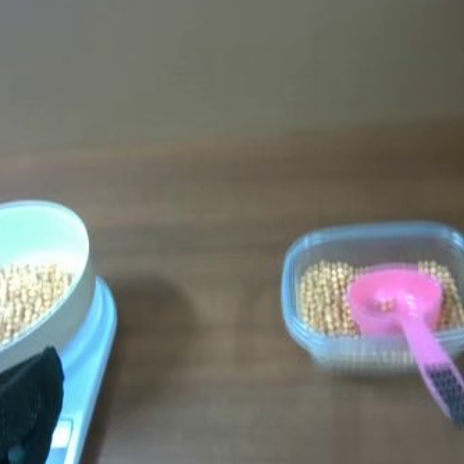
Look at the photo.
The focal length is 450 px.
quick check: the white bowl @ <17, 232> left or right of the tool tip
Reply in plain English. Left, that's it.
how far to the white scale @ <85, 353> from the fingertips
Reply in plain English. 337 mm.
how much do we shift the wrist sideways to center the fingers on the pink scoop @ <393, 295>
Reply in plain English. Looks like 95 mm to the right.
How far does the camera sit from the pink scoop @ <393, 295>? Reply in plain English. It's 384 mm away.
What distance along the pointing axis separates the jaws from the white bowl @ <17, 232>? Reply in plain English. Around 302 mm forward.
